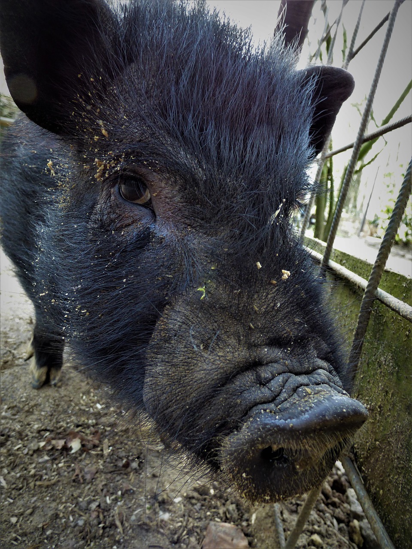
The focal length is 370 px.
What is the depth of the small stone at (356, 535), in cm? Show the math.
Edge pixels: (353, 519), (360, 547)
Real size ≈ 2.8 cm
Size in the image = √((360 − 353)² + (547 − 519)²) = 29 px
Depth = focal length × real size / size in the image = 370 × 2.8 / 29 = 35.7 cm
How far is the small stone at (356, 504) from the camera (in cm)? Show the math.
Edge pixels: (347, 489), (361, 520)
Real size ≈ 3.6 cm
Size in the image = √((361 − 347)² + (520 − 489)²) = 34 px
Depth = focal length × real size / size in the image = 370 × 3.6 / 34 = 39.2 cm
